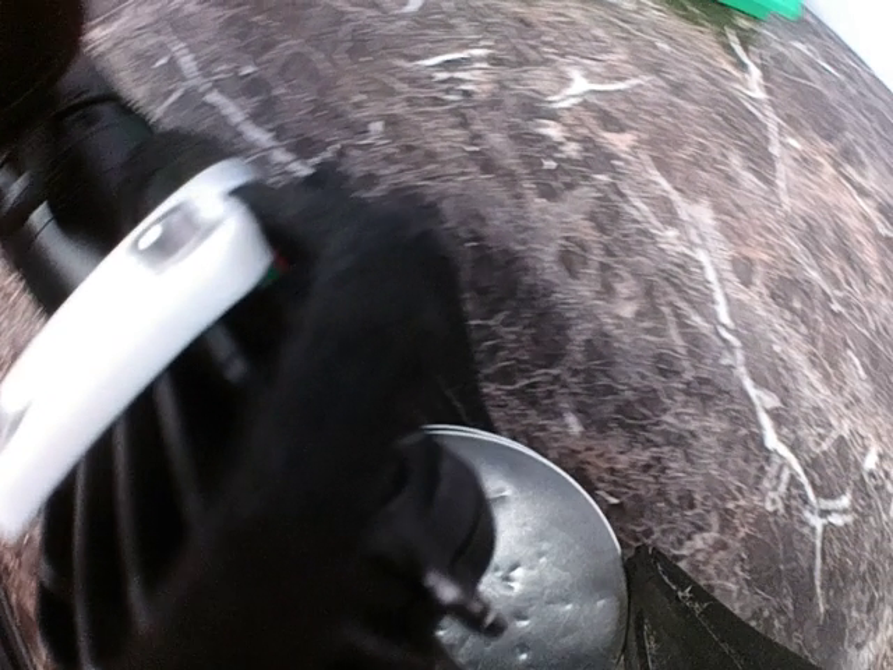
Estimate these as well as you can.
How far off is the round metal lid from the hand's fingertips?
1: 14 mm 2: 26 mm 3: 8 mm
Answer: 2
